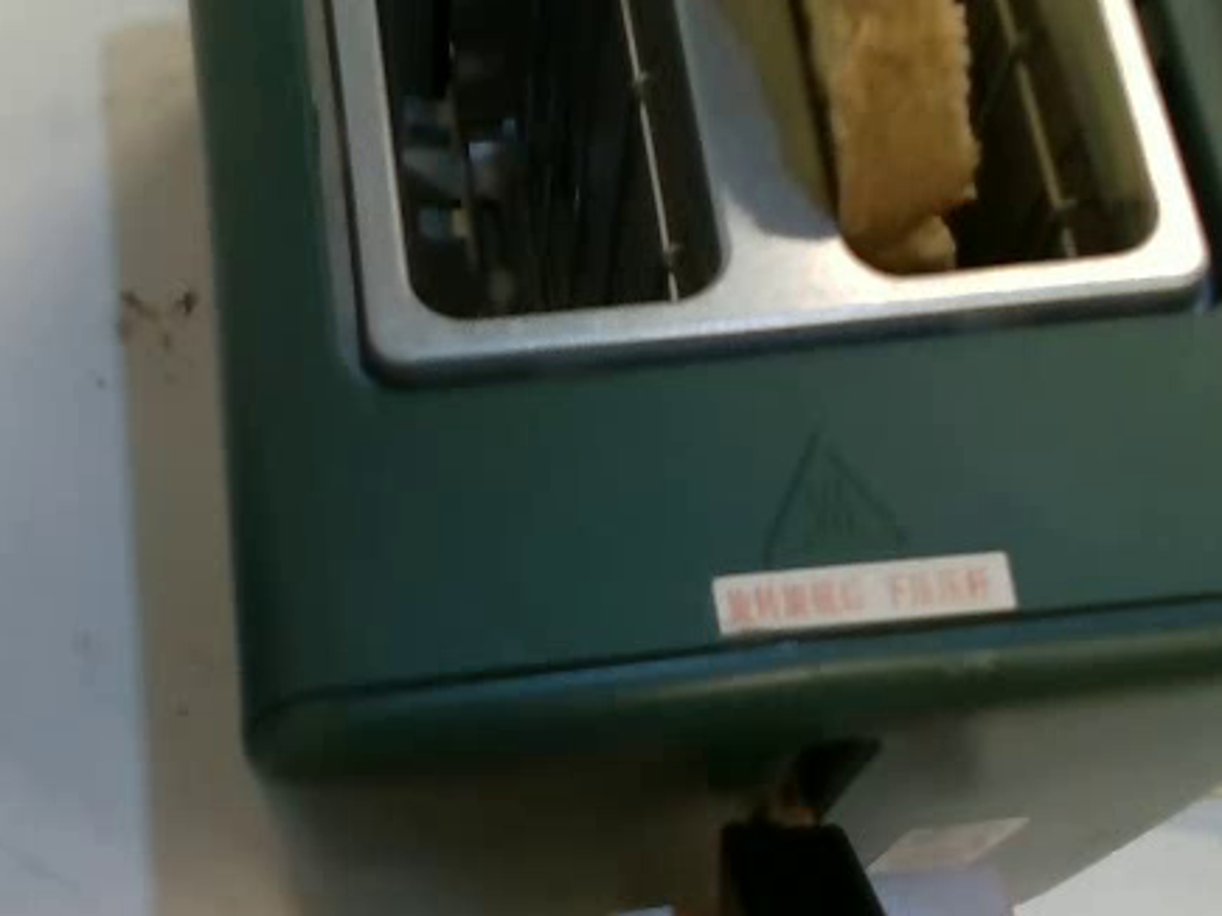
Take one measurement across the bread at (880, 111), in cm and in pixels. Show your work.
Physical size ≈ 1.5 cm
Endpoints: (830, 117), (970, 103)
Size in pixels = √((970 - 830)² + (117 - 103)²) = 141 px
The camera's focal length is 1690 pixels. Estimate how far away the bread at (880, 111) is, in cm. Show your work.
Distance from the camera = focal length · physical size / size in pixels = 1690 · 1.5 / 141 = 18.0 cm
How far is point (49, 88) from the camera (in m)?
0.394
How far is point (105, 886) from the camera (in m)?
0.334
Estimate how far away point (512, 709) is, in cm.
17.1
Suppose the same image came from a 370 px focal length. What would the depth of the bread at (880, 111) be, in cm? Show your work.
Distance from the camera = focal length · physical size / size in pixels = 370 · 1.5 / 141 = 3.9 cm
